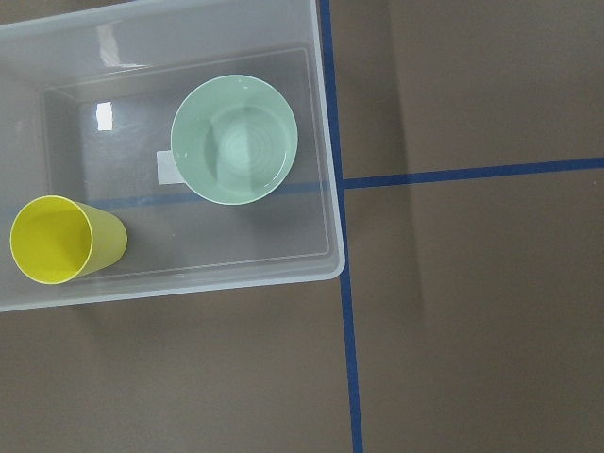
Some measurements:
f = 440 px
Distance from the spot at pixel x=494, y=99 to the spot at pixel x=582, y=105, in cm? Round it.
approximately 8 centimeters
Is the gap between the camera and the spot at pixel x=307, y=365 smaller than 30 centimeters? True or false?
false
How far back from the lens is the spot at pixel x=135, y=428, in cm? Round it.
approximately 46 centimeters
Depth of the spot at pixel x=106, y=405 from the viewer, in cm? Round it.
approximately 46 centimeters
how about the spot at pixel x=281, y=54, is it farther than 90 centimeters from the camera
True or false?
false
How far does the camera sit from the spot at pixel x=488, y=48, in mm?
approximately 429 millimeters
